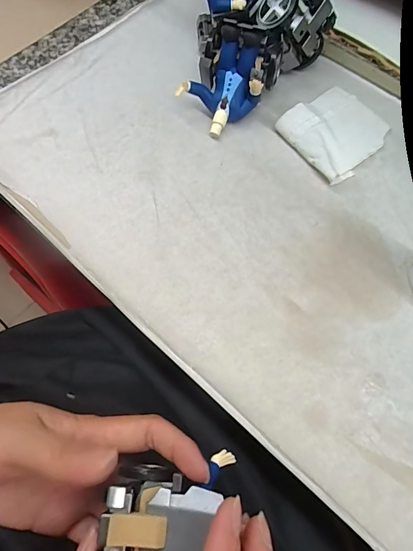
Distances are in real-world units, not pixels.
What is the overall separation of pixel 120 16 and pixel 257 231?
215 mm

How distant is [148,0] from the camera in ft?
0.997

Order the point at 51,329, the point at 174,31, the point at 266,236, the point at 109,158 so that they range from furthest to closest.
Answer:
the point at 51,329 → the point at 174,31 → the point at 109,158 → the point at 266,236

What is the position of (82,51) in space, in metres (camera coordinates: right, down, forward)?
(-0.092, -0.165, 0.282)

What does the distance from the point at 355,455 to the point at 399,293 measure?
89mm

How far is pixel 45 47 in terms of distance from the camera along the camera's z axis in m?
0.288

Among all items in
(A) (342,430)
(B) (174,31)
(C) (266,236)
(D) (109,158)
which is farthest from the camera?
(B) (174,31)

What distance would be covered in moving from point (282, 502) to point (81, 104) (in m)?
0.320

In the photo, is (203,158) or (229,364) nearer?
(229,364)

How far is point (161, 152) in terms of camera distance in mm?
251

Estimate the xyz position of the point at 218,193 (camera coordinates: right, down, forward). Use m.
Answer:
(0.007, -0.051, 0.237)

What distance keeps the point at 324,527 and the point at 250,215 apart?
0.234 metres

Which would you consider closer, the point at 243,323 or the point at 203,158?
the point at 243,323

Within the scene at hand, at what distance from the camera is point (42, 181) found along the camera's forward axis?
0.795 ft

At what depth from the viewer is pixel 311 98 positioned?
264 mm

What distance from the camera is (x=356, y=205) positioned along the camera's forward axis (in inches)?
9.09

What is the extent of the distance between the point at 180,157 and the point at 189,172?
1.3cm

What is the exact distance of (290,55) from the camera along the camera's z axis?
0.257 metres

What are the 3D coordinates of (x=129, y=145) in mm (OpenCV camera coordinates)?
(-51, -86, 251)

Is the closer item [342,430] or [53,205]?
[342,430]

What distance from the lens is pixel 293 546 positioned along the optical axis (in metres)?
0.264

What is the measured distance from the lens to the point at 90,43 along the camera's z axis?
0.285 m

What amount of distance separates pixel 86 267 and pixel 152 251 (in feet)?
0.127
